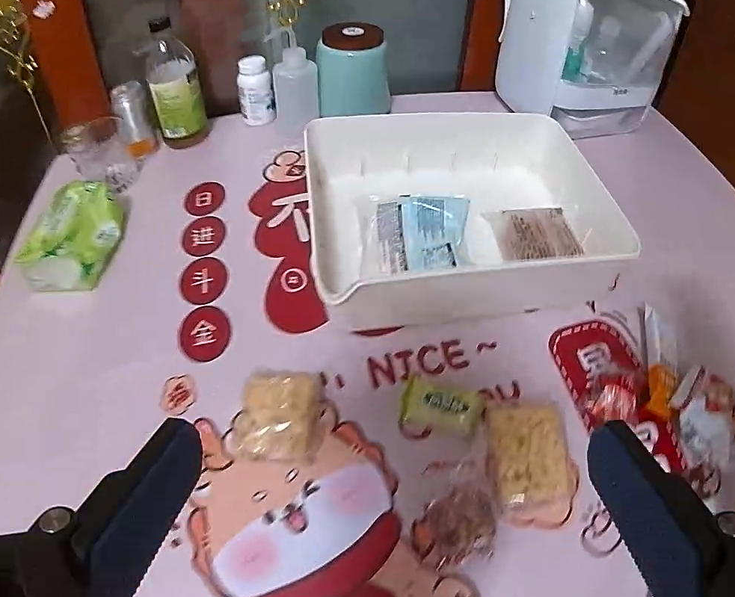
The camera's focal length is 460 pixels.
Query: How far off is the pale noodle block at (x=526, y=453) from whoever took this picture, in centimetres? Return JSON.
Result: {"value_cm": 33.9}
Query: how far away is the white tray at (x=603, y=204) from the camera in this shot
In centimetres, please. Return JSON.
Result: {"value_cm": 44.9}
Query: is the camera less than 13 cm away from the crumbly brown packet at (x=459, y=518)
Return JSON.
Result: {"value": false}
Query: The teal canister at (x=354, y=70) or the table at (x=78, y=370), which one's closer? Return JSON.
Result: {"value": "table"}
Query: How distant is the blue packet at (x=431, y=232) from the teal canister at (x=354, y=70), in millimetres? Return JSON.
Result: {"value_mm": 273}
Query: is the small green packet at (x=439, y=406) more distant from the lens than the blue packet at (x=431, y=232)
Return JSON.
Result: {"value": false}
